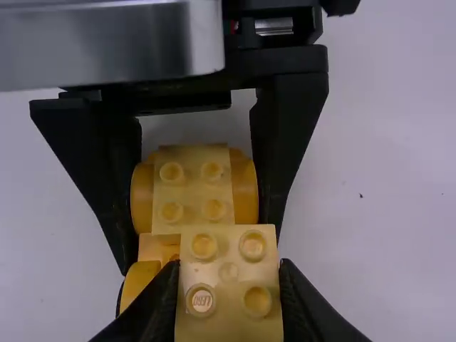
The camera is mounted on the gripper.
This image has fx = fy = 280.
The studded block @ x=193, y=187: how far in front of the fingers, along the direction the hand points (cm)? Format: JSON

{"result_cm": 2.9}

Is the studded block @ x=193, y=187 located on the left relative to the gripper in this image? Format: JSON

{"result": true}

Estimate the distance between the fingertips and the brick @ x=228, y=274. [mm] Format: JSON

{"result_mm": 7}

